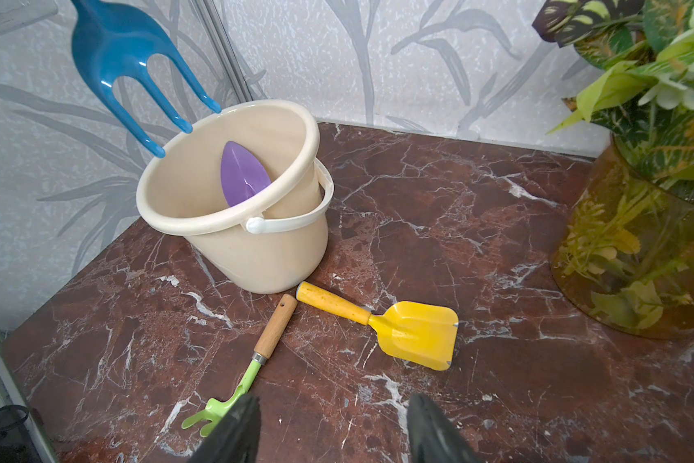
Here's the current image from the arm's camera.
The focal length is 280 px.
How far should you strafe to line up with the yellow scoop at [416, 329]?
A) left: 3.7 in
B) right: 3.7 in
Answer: B)
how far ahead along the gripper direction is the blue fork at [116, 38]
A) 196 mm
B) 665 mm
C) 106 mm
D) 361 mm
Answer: A)
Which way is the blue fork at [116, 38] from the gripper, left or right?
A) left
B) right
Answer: A)
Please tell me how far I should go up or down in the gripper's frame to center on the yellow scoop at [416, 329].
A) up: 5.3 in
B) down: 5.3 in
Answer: B)
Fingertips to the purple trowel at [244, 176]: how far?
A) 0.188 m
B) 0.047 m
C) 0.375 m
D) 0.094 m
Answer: C)
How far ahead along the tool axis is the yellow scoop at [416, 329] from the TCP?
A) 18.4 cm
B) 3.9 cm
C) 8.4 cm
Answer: A)
